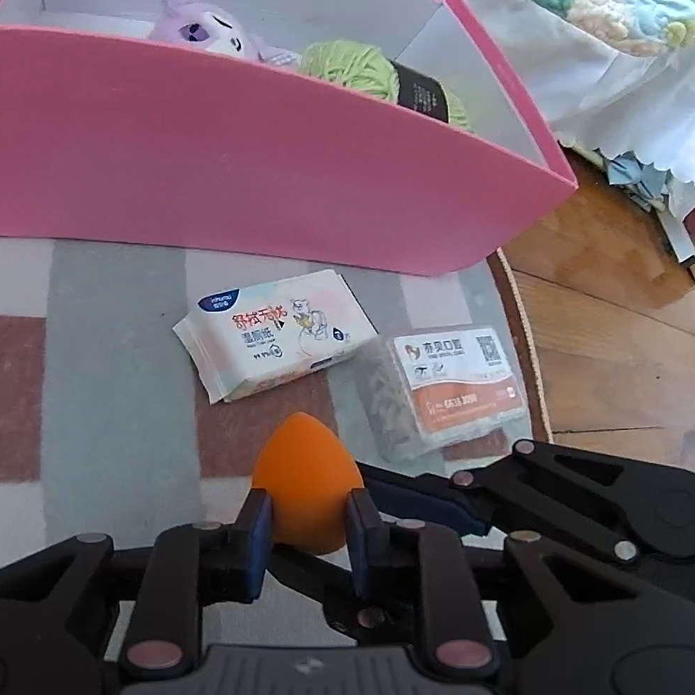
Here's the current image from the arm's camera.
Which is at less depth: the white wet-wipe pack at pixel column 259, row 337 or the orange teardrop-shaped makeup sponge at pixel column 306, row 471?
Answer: The orange teardrop-shaped makeup sponge sits closer.
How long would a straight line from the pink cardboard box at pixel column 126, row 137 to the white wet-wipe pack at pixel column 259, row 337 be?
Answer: Around 98 mm.
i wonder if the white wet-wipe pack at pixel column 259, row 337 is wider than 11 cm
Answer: No.
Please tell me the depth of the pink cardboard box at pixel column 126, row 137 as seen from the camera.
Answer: Looks like 168 mm.
